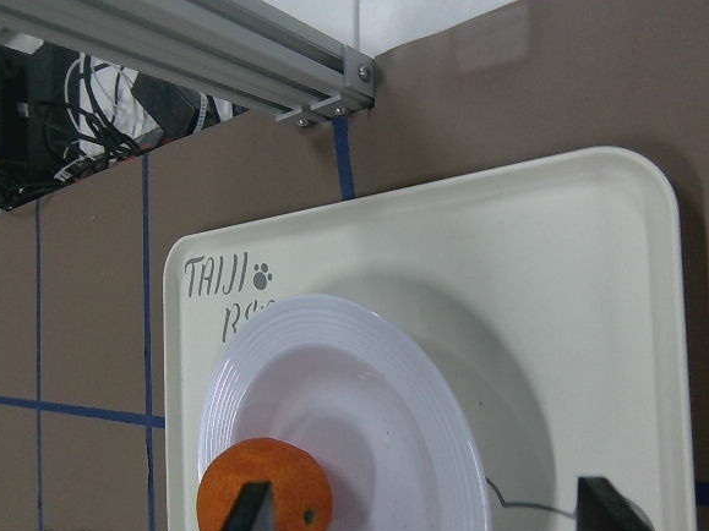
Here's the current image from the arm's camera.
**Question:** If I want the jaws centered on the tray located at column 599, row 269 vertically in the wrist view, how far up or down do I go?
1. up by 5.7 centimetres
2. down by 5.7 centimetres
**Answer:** 1.

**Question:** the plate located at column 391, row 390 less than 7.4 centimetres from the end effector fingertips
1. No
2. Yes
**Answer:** 1.

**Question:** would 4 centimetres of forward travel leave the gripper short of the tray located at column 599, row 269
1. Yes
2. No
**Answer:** 1.

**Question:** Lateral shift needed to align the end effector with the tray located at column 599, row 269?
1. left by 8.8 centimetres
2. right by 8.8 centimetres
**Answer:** 2.

